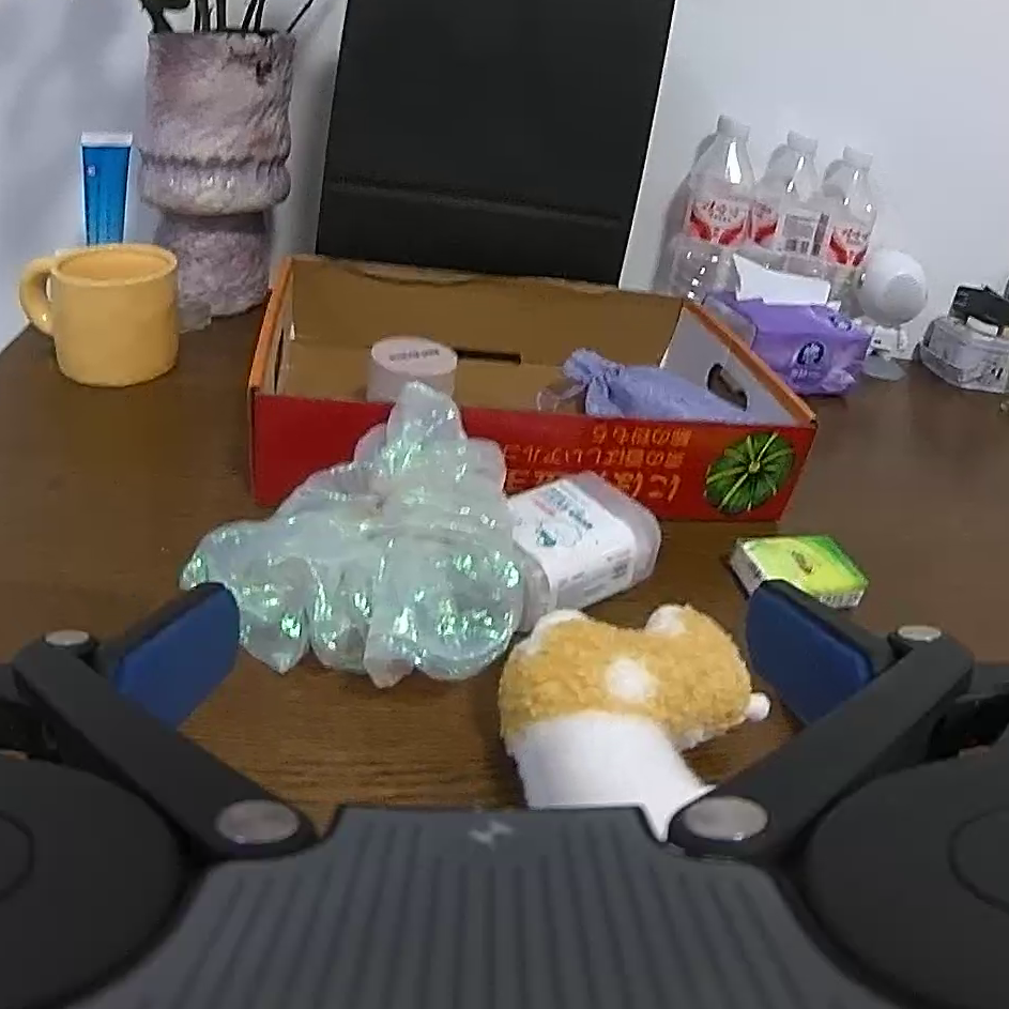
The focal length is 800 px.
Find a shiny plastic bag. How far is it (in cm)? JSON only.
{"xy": [385, 569], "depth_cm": 29.9}
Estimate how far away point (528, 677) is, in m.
0.27
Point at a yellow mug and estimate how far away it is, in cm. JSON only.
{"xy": [106, 299], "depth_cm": 48.5}
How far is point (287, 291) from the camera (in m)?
0.55
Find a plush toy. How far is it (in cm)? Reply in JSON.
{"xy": [599, 704], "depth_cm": 25.9}
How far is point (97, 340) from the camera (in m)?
0.50
